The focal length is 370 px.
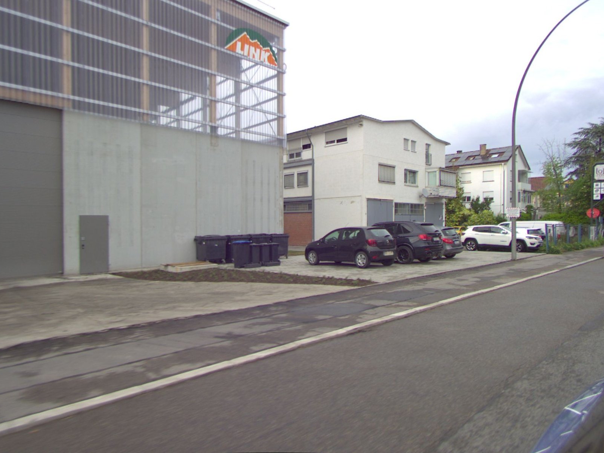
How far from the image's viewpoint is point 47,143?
1310 cm

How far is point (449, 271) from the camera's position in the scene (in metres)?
12.0

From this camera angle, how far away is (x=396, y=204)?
31807 millimetres

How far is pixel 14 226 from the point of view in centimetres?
1242

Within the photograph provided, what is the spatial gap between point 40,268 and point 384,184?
24252mm

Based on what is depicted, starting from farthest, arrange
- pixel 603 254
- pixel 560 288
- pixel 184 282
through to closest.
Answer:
pixel 603 254
pixel 184 282
pixel 560 288

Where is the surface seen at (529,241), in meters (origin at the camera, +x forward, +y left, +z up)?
(22.10, -12.76, -0.81)

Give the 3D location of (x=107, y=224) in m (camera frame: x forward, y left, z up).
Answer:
(14.28, 7.66, 0.08)

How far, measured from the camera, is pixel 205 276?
12.7 meters

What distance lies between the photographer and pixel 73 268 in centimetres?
1349

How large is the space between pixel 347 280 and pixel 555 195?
52.4m

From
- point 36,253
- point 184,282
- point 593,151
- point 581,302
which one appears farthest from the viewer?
point 593,151

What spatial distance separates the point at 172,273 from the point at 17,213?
5710 millimetres

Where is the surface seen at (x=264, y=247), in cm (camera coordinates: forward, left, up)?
(1574, 162, -86)

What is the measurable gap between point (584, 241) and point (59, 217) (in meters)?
29.7

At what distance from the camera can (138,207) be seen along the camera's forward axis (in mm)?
15191

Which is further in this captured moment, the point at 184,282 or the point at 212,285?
the point at 184,282

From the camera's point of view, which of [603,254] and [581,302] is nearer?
[581,302]

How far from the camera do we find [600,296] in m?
8.31

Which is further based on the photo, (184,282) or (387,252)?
(387,252)

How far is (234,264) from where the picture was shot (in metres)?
15.5

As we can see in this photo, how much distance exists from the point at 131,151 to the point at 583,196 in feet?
154

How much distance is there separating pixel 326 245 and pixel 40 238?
10.7m
